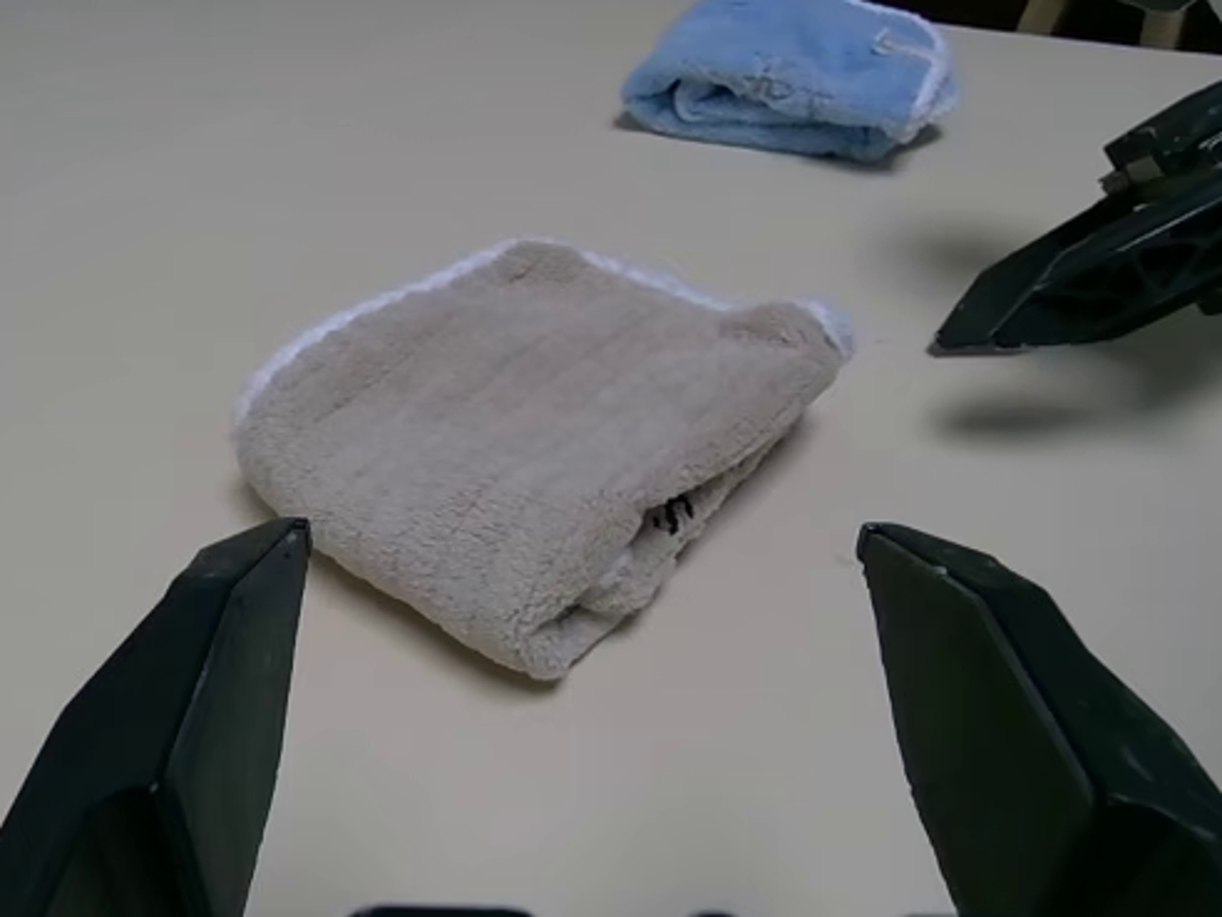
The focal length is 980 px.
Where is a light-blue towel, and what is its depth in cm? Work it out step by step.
Pixel: (803, 70)
Edge pixels: (654, 50), (957, 90)
Size in the image = sqrt((957 - 654)**2 + (90 - 50)**2) = 306 px
Actual size ~ 16.3 cm
Distance from the camera = focal length * actual size / size in the image = 980 * 16.3 / 306 = 52.2 cm
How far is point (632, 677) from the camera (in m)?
0.25
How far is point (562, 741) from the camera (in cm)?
23.6
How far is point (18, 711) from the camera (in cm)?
24.8
